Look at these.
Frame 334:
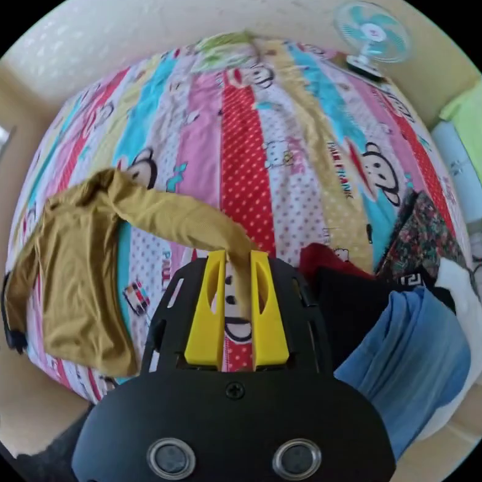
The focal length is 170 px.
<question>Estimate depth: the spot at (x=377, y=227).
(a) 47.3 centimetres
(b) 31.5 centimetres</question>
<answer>b</answer>
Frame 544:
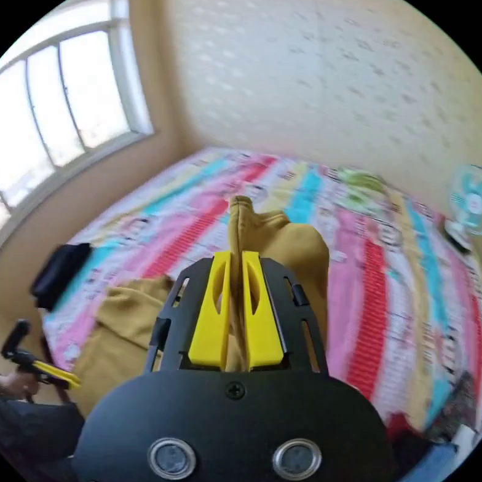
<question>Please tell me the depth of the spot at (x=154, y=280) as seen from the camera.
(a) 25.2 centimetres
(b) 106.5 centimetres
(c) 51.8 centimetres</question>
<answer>c</answer>
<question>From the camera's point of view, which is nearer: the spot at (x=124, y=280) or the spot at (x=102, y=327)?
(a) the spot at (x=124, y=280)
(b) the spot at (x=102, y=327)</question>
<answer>b</answer>
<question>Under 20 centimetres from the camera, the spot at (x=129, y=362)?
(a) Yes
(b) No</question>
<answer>b</answer>
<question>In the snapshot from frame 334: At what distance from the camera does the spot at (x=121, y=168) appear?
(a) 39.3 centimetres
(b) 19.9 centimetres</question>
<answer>a</answer>
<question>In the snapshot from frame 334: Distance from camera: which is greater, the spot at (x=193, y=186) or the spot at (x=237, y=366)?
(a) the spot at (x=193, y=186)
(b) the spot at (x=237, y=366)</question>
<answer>a</answer>
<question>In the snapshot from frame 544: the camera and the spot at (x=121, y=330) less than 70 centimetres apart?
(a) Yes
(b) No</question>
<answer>a</answer>
